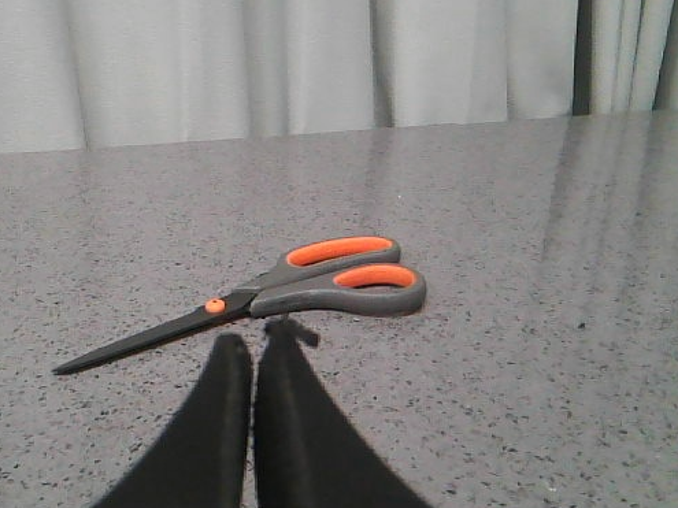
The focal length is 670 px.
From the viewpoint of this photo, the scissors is 358 millimeters away.
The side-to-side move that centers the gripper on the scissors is 56 millimeters to the right.
